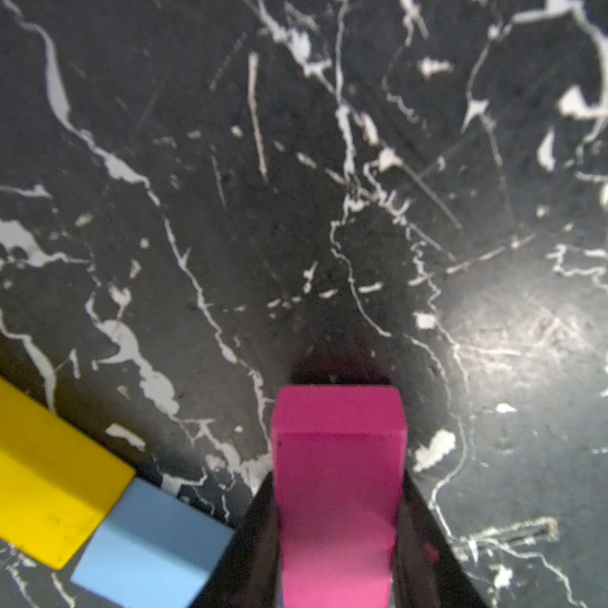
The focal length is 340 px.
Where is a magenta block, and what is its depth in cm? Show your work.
Position in the image: (337, 427)
Opposite edges: (275, 496), (400, 496)
Size in the image = 400 - 275 = 125 px
True size ≈ 2.8 cm
Distance from the camera = focal length · true size / size in the image = 340 · 2.8 / 125 = 7.6 cm
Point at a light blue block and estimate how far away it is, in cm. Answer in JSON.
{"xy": [155, 547], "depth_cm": 8.9}
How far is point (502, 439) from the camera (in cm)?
8.8
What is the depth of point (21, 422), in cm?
8.7
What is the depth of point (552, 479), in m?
0.092
